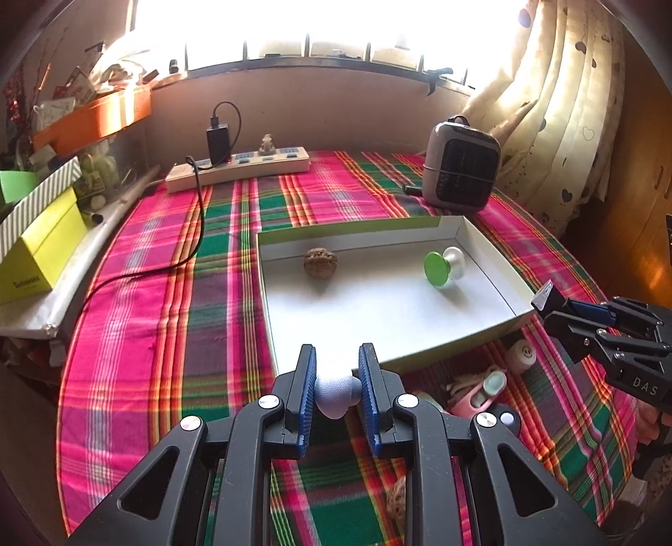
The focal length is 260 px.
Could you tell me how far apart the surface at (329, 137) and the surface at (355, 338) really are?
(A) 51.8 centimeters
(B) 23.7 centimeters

A

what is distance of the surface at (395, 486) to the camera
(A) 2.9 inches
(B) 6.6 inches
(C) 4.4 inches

C

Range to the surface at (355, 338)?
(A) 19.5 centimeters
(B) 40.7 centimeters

A

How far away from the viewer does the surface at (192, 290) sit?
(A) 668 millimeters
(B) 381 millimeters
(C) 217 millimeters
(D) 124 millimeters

C

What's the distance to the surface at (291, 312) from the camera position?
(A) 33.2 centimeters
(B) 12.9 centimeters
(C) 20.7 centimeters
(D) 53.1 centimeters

C

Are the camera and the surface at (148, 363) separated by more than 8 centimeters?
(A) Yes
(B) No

A

